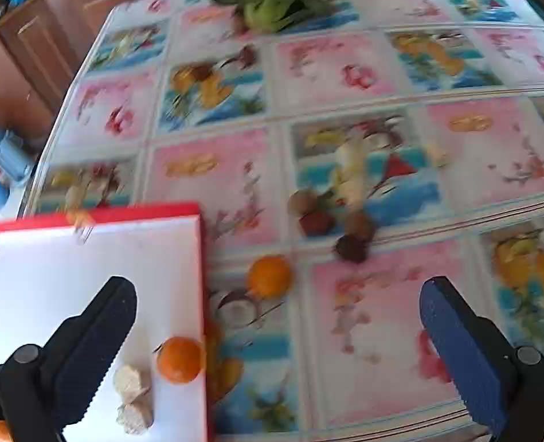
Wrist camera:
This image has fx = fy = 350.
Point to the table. (481, 159)
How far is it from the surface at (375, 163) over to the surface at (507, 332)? Around 18.7cm.
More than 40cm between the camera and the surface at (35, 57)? Yes.
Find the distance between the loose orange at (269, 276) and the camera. Around 24.8cm.
